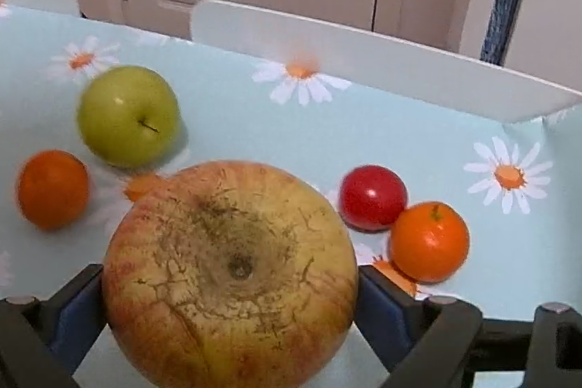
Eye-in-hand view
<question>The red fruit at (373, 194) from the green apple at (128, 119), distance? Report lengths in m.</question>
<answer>0.123 m.</answer>
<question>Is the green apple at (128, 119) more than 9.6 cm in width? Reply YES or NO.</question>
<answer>NO.</answer>
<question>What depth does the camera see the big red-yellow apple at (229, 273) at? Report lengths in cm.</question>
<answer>11.2 cm.</answer>
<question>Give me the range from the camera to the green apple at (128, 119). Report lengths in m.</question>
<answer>0.255 m.</answer>
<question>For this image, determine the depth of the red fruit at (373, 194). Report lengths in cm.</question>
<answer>23.4 cm.</answer>
